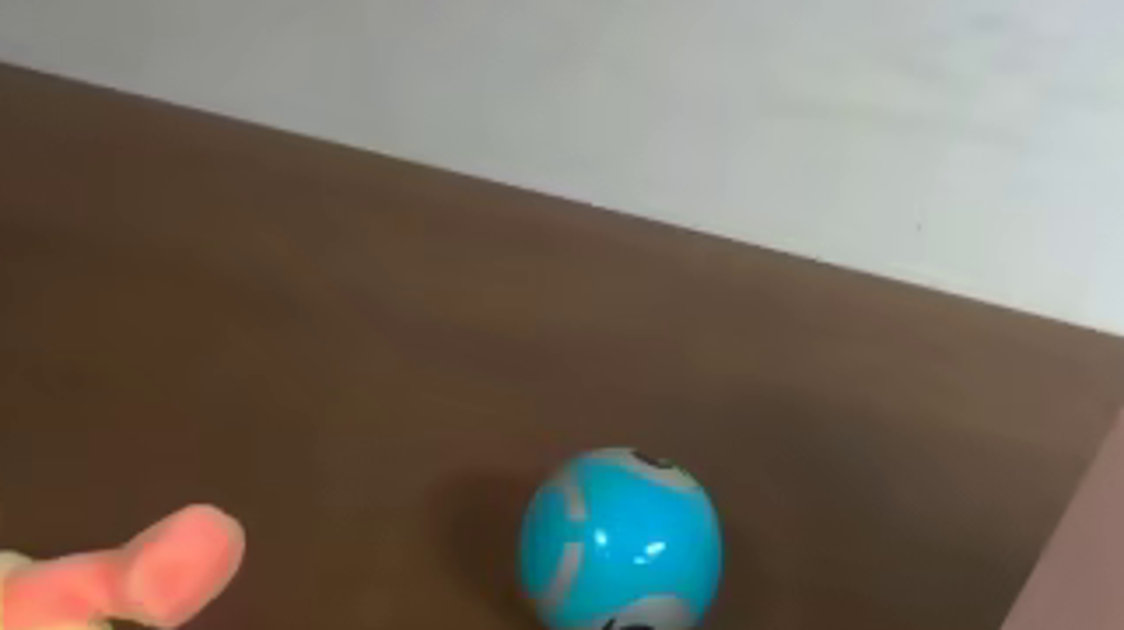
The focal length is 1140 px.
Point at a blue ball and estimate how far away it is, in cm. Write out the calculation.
Position in the image: (621, 523)
Opposite edges: (523, 551), (719, 551)
Apparent size = 719 − 523 = 196 px
Actual size ≈ 5.5 cm
Depth = focal length × actual size / apparent size = 1140 × 5.5 / 196 = 32.0 cm
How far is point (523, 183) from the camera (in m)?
0.619
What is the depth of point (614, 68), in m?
0.584
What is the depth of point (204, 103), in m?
0.604
